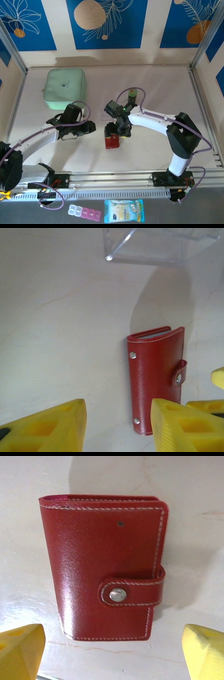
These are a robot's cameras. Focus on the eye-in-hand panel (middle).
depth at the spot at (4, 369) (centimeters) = 13
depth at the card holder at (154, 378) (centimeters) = 18
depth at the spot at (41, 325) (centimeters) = 14
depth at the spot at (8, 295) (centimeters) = 12
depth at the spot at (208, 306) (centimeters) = 26
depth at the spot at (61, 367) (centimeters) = 15
